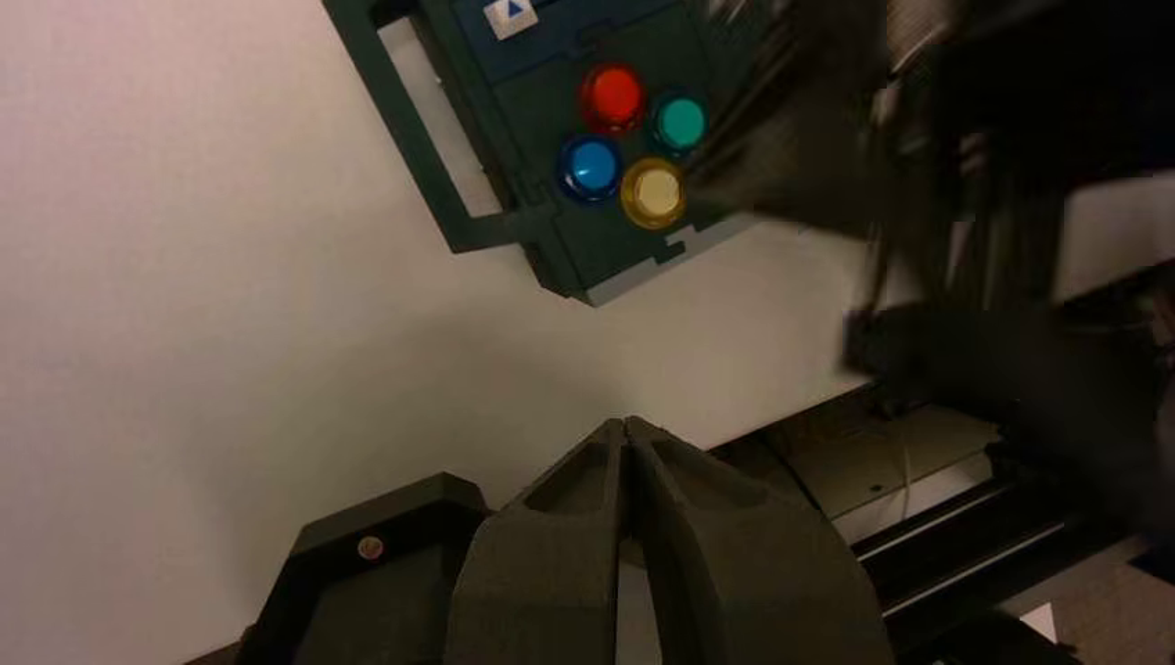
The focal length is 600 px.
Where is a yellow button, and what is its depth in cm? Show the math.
Position in the image: (650, 187)
Edges: (646, 158), (657, 229)
Size in pixels = √((657 − 646)² + (229 − 158)²) = 72 px
Physical size ≈ 3.4 cm
Distance from the camera = focal length × physical size ÷ size in pixels = 600 × 3.4 ÷ 72 = 28.3 cm
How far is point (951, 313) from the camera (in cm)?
12.4
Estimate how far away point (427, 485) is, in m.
0.275
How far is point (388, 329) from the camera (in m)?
0.355
